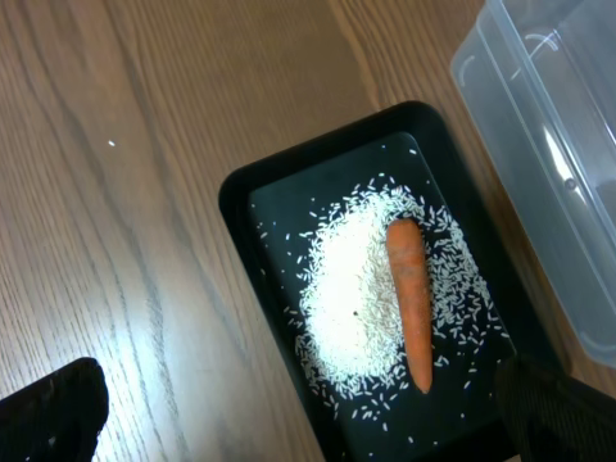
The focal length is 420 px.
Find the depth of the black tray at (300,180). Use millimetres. Close to 354 mm.
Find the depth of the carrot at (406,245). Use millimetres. Close to 325 mm.
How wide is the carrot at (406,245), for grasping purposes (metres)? That'd be about 0.024 m.
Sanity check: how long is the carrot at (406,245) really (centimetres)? About 13.7 cm.
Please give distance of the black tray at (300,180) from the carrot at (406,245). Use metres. Close to 0.102 m.
